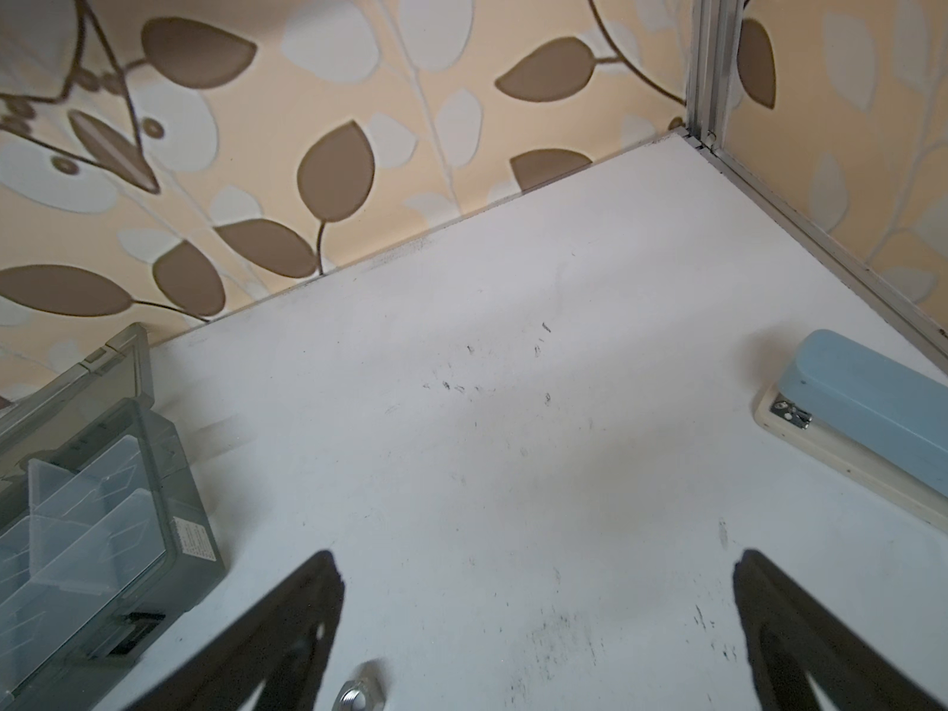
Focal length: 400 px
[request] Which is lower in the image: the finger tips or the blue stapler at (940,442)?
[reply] the finger tips
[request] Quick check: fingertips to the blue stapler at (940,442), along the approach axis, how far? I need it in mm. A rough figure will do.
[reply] 86
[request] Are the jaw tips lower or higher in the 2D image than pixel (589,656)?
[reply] higher
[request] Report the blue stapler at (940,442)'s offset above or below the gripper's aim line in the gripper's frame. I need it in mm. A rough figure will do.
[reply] 32 down
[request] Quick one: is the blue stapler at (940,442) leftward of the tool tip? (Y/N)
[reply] N
